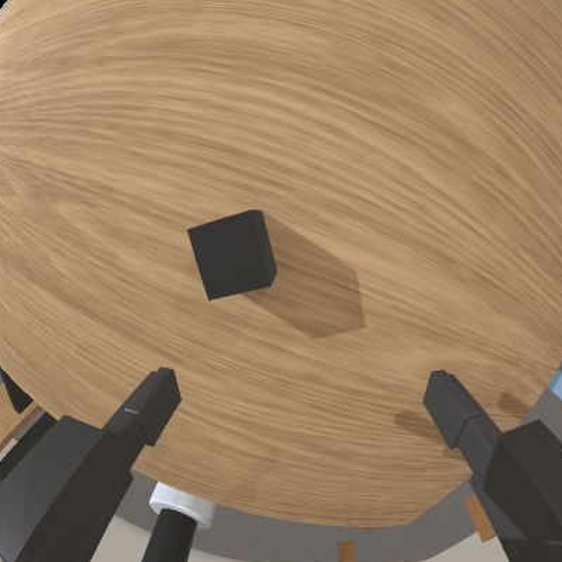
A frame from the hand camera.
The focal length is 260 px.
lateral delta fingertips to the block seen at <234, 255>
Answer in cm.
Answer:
left by 3.1 centimetres
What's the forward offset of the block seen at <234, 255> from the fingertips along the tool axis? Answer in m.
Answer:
roughly 0.040 metres
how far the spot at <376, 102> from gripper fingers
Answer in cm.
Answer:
roughly 15.3 centimetres
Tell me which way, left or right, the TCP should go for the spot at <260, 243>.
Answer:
left
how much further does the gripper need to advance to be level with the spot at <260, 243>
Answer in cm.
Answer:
roughly 4.1 centimetres
